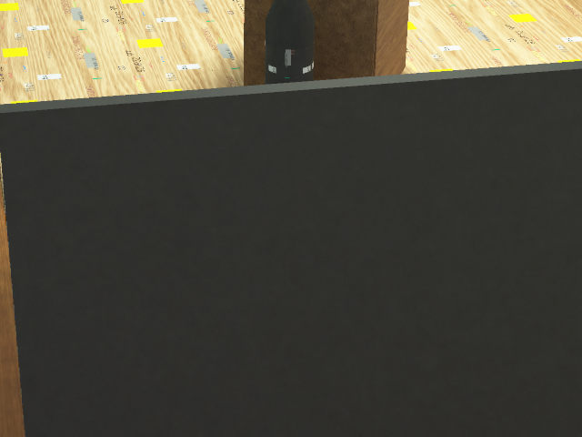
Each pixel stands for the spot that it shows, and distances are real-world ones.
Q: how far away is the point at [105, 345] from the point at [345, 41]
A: approx. 95 cm
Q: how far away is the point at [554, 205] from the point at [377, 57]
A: approx. 83 cm
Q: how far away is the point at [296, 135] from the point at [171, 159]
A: approx. 12 cm
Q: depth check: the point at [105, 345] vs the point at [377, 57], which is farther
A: the point at [377, 57]
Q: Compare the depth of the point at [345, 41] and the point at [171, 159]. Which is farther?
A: the point at [345, 41]
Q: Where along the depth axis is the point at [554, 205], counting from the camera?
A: approx. 147 cm
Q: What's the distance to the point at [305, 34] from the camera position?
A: approx. 216 cm
